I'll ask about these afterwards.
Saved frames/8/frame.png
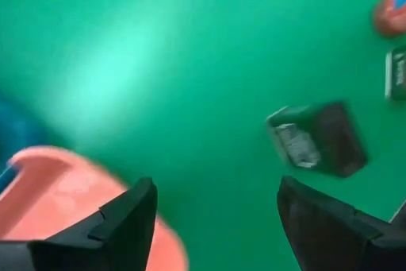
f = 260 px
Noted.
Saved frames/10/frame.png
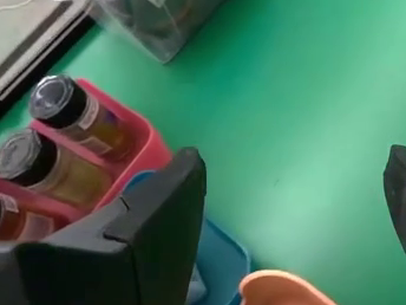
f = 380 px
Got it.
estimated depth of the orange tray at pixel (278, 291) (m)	0.26
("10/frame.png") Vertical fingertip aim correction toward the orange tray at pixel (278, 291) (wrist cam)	down
